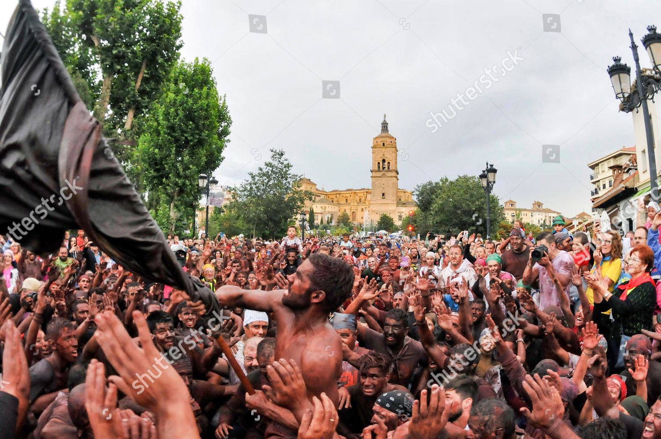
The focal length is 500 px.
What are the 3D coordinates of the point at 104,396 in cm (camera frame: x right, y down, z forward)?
(-70, 55, 155)

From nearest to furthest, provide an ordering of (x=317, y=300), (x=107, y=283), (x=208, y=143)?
(x=317, y=300)
(x=107, y=283)
(x=208, y=143)

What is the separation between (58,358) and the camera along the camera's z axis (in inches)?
150

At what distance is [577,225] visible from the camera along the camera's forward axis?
20312 mm

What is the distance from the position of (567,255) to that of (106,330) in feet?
20.9

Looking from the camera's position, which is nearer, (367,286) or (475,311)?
(367,286)

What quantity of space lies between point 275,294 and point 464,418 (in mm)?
1586

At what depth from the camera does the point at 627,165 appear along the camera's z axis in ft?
106

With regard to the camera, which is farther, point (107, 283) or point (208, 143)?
point (208, 143)

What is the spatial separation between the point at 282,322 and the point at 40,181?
4.96 feet

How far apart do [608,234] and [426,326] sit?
348cm

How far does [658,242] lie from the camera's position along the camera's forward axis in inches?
248

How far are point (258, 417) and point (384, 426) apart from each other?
106 centimetres

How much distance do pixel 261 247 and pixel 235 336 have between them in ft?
33.9

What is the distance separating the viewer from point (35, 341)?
3.86m

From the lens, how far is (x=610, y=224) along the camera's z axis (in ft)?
60.8

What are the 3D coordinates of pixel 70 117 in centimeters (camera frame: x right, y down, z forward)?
(-100, -39, 191)

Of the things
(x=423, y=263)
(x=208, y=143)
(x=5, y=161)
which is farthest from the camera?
(x=208, y=143)

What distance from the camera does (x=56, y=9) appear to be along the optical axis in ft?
72.3

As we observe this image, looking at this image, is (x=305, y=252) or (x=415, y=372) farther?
(x=305, y=252)

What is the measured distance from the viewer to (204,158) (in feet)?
72.8

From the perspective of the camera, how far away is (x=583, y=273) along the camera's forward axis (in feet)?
16.6

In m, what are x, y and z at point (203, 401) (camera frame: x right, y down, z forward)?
(-0.98, 1.41, 3.85)
